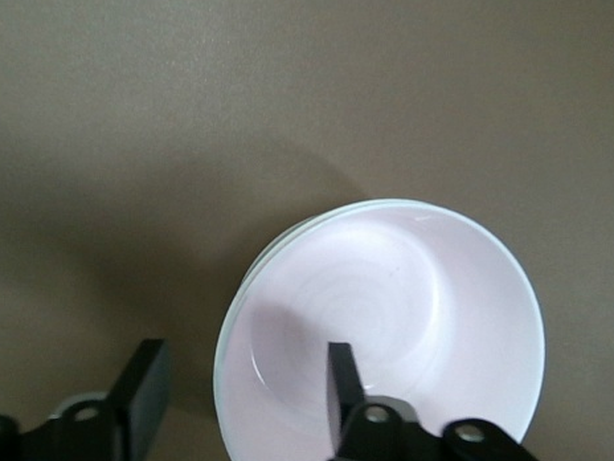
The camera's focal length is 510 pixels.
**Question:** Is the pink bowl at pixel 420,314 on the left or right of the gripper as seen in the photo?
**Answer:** My answer: right.

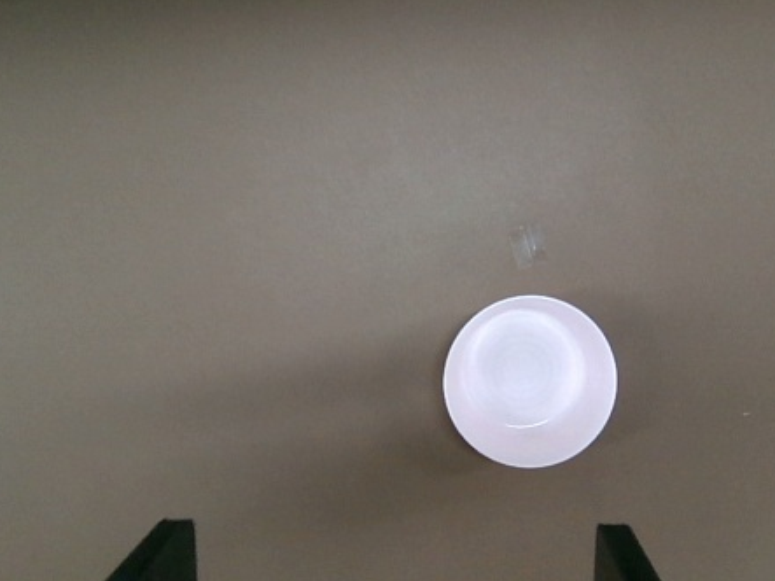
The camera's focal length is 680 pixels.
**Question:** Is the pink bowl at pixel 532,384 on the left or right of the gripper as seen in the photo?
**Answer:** My answer: right.

